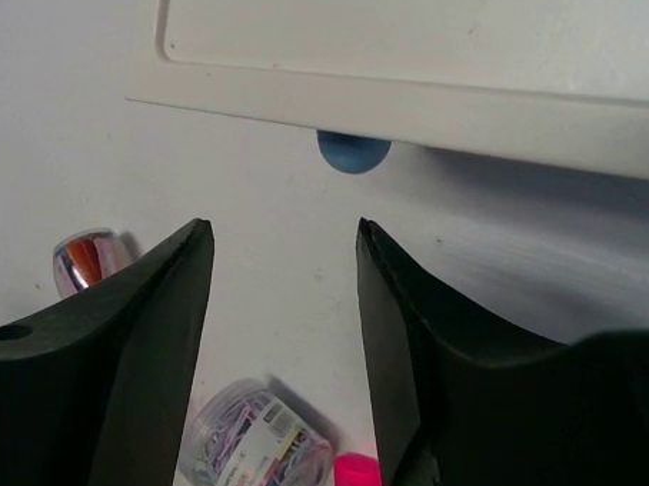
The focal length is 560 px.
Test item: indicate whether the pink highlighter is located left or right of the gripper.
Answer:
right
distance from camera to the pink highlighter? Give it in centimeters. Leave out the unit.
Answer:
26.5
